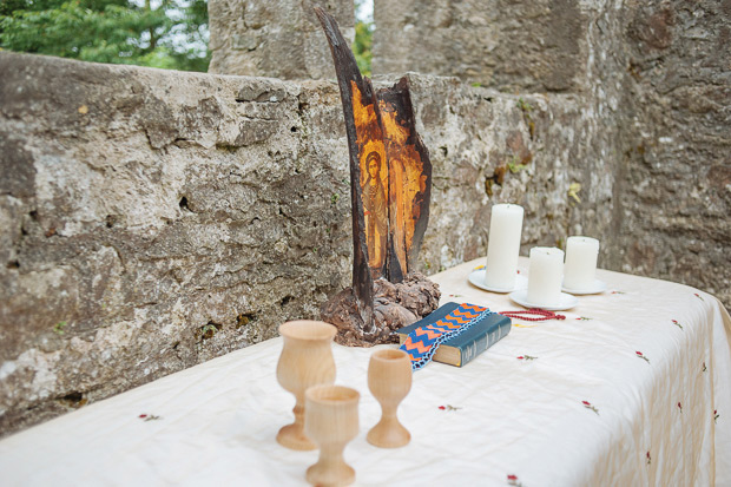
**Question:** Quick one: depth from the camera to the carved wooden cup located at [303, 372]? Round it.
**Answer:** 1.0 metres

